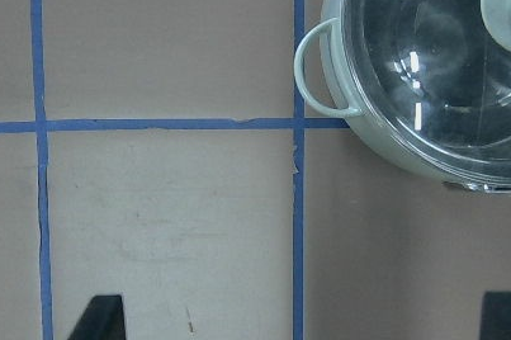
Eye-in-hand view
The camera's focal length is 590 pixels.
[request] Nudging the green pot at (353, 111) so it sits further from the image's vertical centre line means moving it which way, left or right?
[reply] right
[request] To back away from the green pot at (353, 111), should the gripper move toward the left or right side of the image?
[reply] left
